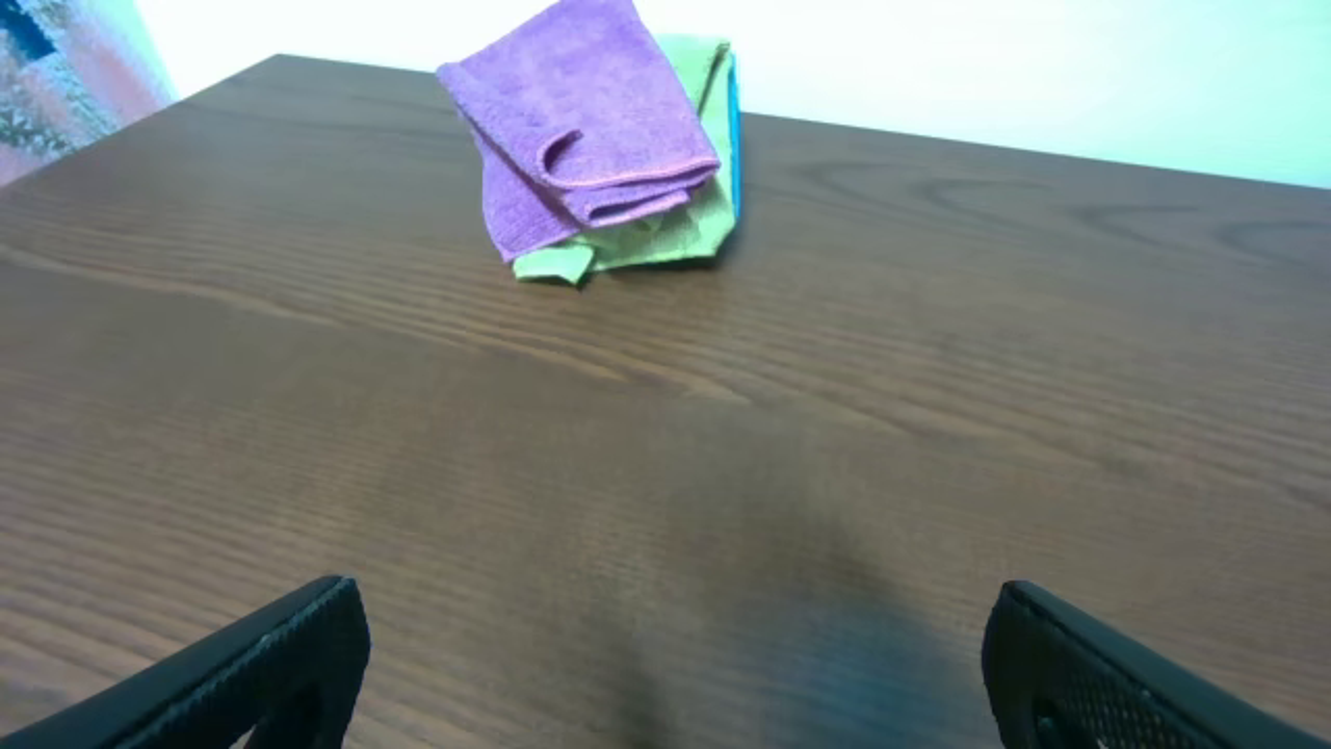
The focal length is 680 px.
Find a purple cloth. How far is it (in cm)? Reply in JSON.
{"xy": [597, 155], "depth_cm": 33.5}
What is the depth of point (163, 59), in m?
0.744
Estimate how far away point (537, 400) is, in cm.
32.4
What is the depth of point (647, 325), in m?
0.368
